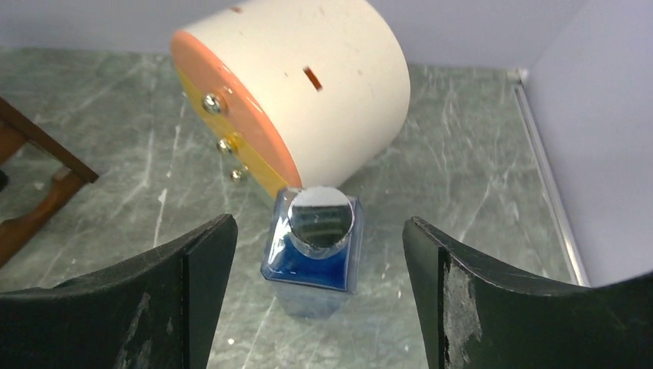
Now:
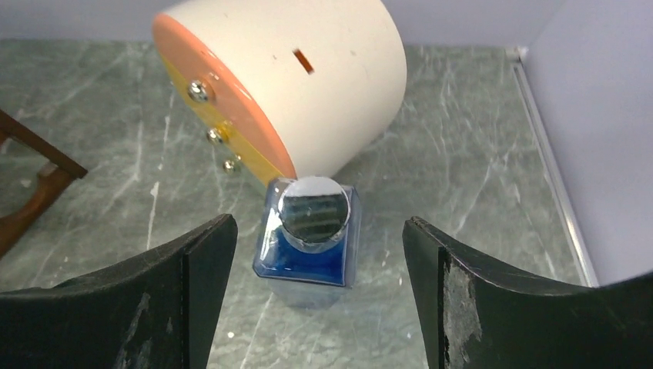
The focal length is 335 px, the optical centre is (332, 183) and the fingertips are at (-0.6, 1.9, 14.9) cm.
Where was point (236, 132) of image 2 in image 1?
[245, 143]
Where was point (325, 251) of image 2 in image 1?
[329, 258]
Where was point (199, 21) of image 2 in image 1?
[216, 38]
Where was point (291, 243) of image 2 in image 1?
[297, 248]
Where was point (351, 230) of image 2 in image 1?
[354, 239]
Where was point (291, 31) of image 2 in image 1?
[302, 50]
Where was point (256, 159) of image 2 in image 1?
[263, 169]
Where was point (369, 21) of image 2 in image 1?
[375, 43]
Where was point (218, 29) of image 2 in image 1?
[233, 46]
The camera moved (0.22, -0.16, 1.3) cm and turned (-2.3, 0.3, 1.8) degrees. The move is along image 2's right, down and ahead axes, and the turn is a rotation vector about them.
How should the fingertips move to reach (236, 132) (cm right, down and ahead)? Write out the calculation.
Same point in image 1: (245, 143)
Lens distortion: small
Without the rotation = (245, 143) rotated by (2.3, -0.3, -1.8) degrees = (241, 132)
Disparity in x = 241 - 236 = 5 px, too small to triangulate
Depth by eye ≈ 32.7 cm
Right of the camera = (x - centre x) × depth / focal length = (236 - 332) × 32.7 / 335 = -9.4 cm
Down from the camera = (y - centre y) × depth / focal length = (132 - 183) × 32.7 / 335 = -5.0 cm
Offset = (right, down, depth) - fingertips = (-9.4, -5.0, 32.7) - (-0.6, 1.9, 14.9) = (-8.8, -6.9, 17.8) cm
Is that point where the fingertips would close? no
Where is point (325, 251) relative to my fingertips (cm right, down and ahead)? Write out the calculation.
Same point in image 1: (329, 258)
Lens distortion: small
Without the rotation = (329, 258) rotated by (2.3, -0.3, -1.8) degrees = (329, 244)
Disparity in y = 244 - 251 = -7 px, too small to triangulate
Depth by eye ≈ 17.8 cm
Right of the camera = (x - centre x) × depth / focal length = (325 - 332) × 17.8 / 335 = -0.4 cm
Down from the camera = (y - centre y) × depth / focal length = (251 - 183) × 17.8 / 335 = 3.6 cm
Offset = (right, down, depth) - fingertips = (-0.4, 3.6, 17.8) - (-0.6, 1.9, 14.9) = (0.2, 1.7, 2.9) cm
Is that point where the fingertips would close? no
